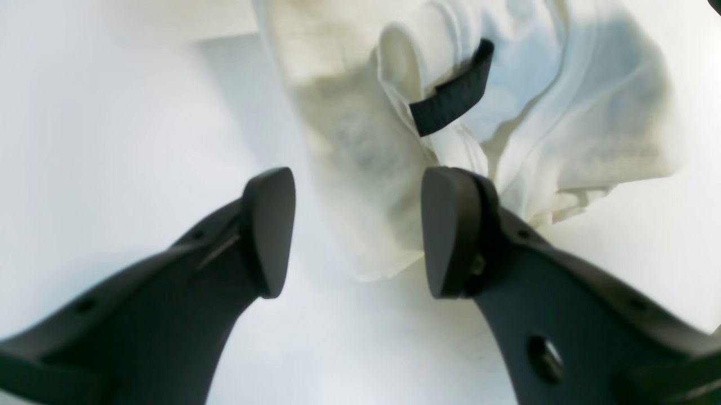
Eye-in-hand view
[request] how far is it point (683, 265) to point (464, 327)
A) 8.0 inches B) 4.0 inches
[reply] A)
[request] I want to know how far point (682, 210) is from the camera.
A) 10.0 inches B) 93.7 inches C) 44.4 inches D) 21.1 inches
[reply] A)
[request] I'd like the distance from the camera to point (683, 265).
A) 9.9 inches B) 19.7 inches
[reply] A)
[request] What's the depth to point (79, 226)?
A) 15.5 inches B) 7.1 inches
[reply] B)
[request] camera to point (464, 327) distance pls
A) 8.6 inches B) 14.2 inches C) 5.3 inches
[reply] A)
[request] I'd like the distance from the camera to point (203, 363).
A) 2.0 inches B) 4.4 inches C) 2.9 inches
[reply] C)
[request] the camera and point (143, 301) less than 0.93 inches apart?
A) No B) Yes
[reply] A)
